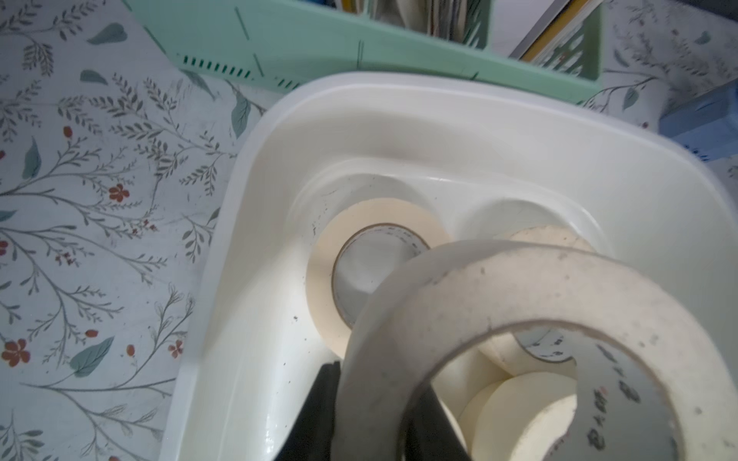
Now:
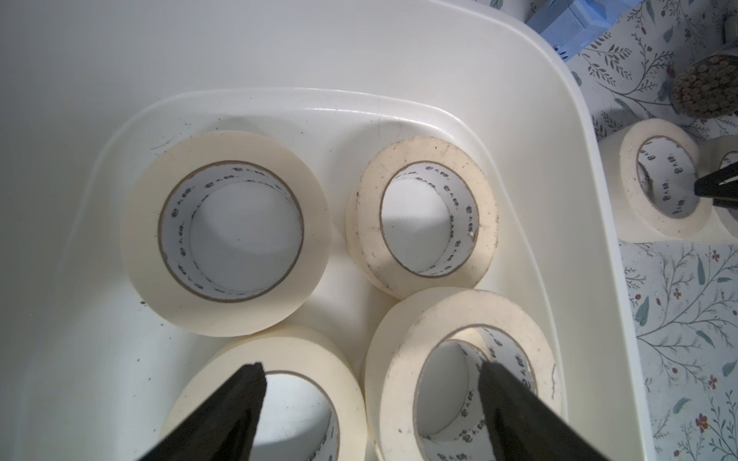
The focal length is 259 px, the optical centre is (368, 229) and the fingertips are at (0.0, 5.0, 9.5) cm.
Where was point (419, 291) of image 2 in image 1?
[532, 372]
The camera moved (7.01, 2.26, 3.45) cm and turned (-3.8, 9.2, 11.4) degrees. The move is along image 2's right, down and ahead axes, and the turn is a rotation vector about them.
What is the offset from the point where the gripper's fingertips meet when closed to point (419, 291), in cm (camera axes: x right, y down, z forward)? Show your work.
In image 1: (532, 372)
Lens distortion: small
Corrected for the turn = (532, 372) rotated by (3.8, -9.2, -11.4) degrees = (495, 312)
Parallax in x = 495 - 419 = 76 px
Pixels from centre = 495 - 368 = 127 px
Depth = (focal length * move right - pixels from centre * move ahead) / parallax = (259 * 7.01 - 127 * 3.45) / 76 = (1815.59 - 438.15) / 76 = 1377.44 / 76 = 18.1 cm
Right of the camera ≈ 3.6 cm
Down from the camera ≈ 4.0 cm
Offset = (right, down, depth) - fingertips = (3.6, 4.0, 18.1) - (0.0, 5.0, 9.5) = (3.6, -1.0, 8.6) cm
Is that point where the fingertips would close? no
